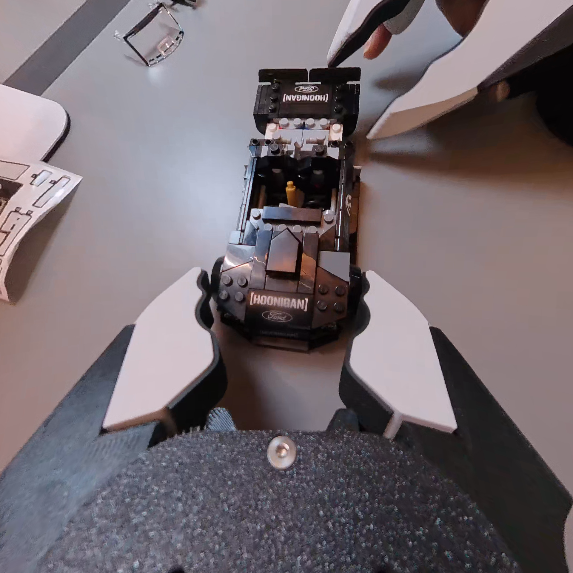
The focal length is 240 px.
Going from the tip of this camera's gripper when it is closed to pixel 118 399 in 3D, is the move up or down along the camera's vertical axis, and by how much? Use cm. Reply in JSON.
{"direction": "down", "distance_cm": 3.8}

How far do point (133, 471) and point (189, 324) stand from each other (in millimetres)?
46

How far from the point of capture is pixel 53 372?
14.7cm

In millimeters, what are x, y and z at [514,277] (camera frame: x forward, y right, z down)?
(136, 129, -5)

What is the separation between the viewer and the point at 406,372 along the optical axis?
0.231 feet

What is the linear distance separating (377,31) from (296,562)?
25.5 centimetres

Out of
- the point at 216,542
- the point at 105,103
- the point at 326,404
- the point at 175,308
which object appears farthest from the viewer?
the point at 105,103

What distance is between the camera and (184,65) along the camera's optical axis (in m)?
0.207

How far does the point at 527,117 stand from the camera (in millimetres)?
162

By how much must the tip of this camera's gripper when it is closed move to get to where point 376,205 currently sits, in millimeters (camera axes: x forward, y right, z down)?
(13, 59, -43)

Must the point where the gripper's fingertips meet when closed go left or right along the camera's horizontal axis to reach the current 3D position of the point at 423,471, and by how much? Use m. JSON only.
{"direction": "right", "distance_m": 0.028}

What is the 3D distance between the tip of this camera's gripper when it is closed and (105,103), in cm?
22.0

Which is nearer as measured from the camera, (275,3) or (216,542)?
(216,542)

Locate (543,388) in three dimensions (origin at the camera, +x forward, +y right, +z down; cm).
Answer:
(12.1, 12.9, 5.1)

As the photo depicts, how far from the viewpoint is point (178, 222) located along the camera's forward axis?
0.167m

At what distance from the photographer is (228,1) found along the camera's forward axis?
0.224m

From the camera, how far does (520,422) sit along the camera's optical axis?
118 mm

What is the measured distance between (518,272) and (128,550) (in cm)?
19.2

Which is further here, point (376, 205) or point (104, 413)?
point (376, 205)

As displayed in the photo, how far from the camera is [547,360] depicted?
124mm

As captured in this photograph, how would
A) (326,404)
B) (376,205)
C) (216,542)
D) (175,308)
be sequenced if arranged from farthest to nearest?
(376,205) > (326,404) > (175,308) > (216,542)

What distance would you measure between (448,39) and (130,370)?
0.982 ft

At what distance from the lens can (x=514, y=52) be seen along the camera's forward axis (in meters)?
0.109

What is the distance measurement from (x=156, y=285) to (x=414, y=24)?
28.6 cm

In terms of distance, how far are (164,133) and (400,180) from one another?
0.181 meters

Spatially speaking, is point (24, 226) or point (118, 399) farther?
point (24, 226)

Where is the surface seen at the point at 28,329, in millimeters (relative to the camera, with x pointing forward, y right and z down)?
(156, -167, 28)
